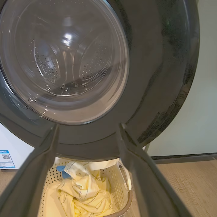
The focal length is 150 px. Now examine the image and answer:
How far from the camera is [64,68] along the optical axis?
1.281ft

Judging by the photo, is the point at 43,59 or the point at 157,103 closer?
the point at 157,103

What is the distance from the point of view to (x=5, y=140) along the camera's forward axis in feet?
1.55

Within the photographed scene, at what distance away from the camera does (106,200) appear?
1.524 feet

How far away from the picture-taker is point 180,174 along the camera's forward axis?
26.75 inches

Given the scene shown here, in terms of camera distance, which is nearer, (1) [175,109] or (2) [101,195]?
(1) [175,109]

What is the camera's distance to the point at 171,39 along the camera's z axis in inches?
8.32

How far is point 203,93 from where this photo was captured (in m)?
0.50

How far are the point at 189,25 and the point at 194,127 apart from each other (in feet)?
1.54

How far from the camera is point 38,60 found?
1.209ft

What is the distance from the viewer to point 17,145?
0.50 meters

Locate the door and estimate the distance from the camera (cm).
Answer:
[76,69], 39.4 cm

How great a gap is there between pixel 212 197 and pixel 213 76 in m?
0.47

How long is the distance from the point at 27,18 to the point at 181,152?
71.8cm

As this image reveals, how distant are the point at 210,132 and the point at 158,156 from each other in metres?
0.22

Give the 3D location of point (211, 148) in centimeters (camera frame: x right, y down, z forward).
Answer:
(43.5, 17.3, 68.1)

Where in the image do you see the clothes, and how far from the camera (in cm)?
(82, 193), 41.5 cm

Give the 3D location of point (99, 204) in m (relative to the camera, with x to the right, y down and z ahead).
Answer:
(-0.026, 0.286, 0.437)

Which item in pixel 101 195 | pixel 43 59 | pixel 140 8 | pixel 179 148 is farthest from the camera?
pixel 179 148
